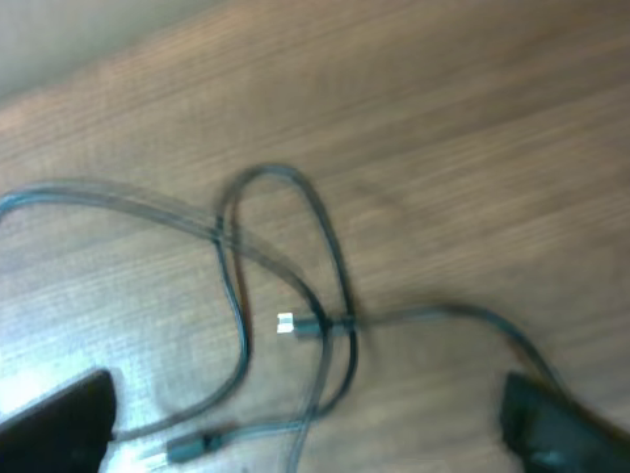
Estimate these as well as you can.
Q: Which one's further back, the small black plug seen at [190, 446] or the spot at [301, 40]?
(1) the spot at [301, 40] (2) the small black plug seen at [190, 446]
A: 1
Q: Estimate the camera's range to the silver-tipped plug seen at [286, 323].
(1) 94 millimetres (2) 346 millimetres (3) 181 millimetres
A: 3
Q: Camera distance of the spot at [129, 376]?
(1) 402 millimetres (2) 187 millimetres
A: 2
Q: Say whether the spot at [576, 322] sits closer to the lens than the spot at [387, 116] does.
(1) No (2) Yes
A: 2
Q: Depth estimate for the spot at [155, 105], please.
(1) 105 millimetres (2) 224 millimetres
A: 2
Q: If you measured straight from the spot at [129, 376] to the silver-tipped plug seen at [286, 323] with a ruler, what would you get?
(1) 23 millimetres (2) 50 millimetres (3) 34 millimetres (4) 74 millimetres
A: 4
Q: Please tell me the depth of the spot at [596, 155] as seen from the camera.
(1) 286 millimetres (2) 177 millimetres
A: 2
